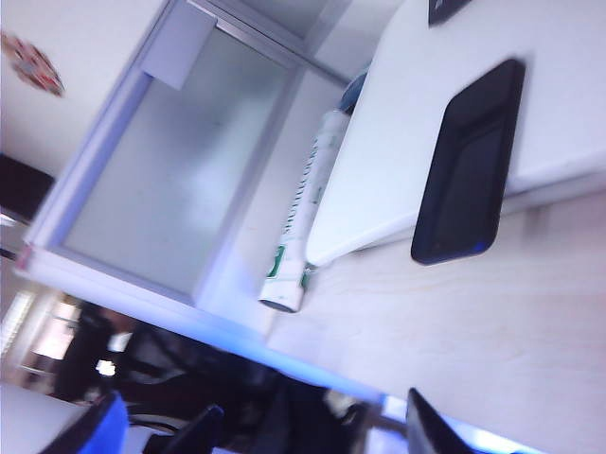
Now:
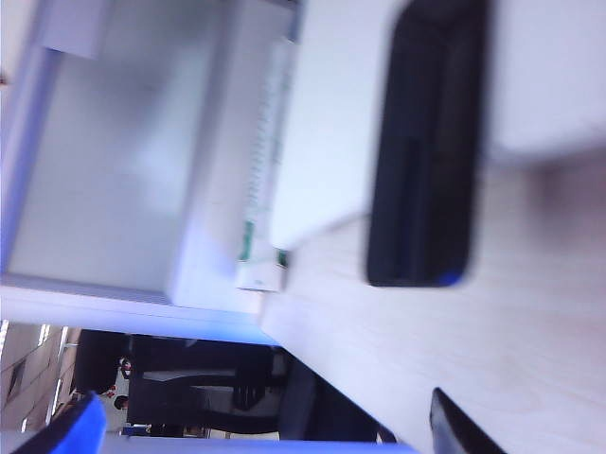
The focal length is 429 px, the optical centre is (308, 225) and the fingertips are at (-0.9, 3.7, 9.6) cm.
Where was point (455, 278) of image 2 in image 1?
[485, 249]
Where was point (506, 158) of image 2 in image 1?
[523, 185]
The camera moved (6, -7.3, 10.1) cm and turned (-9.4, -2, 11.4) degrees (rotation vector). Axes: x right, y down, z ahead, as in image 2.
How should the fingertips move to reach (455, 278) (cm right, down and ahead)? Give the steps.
In image 1: (485, 249)
Lens distortion: small
Corrected for the turn = (485, 249) rotated by (9.4, 2, -11.4) degrees = (499, 141)
Disparity in y = 141 - 278 = -137 px
Pixels from centre = 141 - 225 = -84 px
Depth = (focal length · move down - pixels from centre · move ahead) / disparity = (429 · (-7.3) - (-84) · 10.1) / (-137) = (-3131.7 - (-848.4)) / (-137) = -2283.3 / (-137) = 16.7 cm
Right of the camera = (x - centre x) · depth / focal length = (455 - 308) · 16.7 / 429 = 5.7 cm
Down from the camera = (y - centre y) · depth / focal length = (278 - 225) · 16.7 / 429 = 2.1 cm
Offset = (right, down, depth) - fingertips = (5.7, 2.1, 16.7) - (-0.9, 3.7, 9.6) = (6.6, -1.6, 7.1) cm
Would closing now pinch that exact spot? no
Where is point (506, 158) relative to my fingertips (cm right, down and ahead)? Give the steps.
In image 1: (523, 185)
Lens distortion: small
Corrected for the turn = (523, 185) rotated by (9.4, 2, -11.4) degrees = (531, 65)
Disparity in y = 65 - 158 = -93 px
Pixels from centre = 65 - 225 = -160 px
Depth = (focal length · move down - pixels from centre · move ahead) / disparity = (429 · (-7.3) - (-160) · 10.1) / (-93) = (-3131.7 - (-1616)) / (-93) = -1515.7 / (-93) = 16.3 cm
Right of the camera = (x - centre x) · depth / focal length = (506 - 308) · 16.3 / 429 = 7.5 cm
Down from the camera = (y - centre y) · depth / focal length = (158 - 225) · 16.3 / 429 = -2.5 cm
Offset = (right, down, depth) - fingertips = (7.5, -2.5, 16.3) - (-0.9, 3.7, 9.6) = (8.4, -6.2, 6.7) cm
Would closing now pinch that exact spot? no
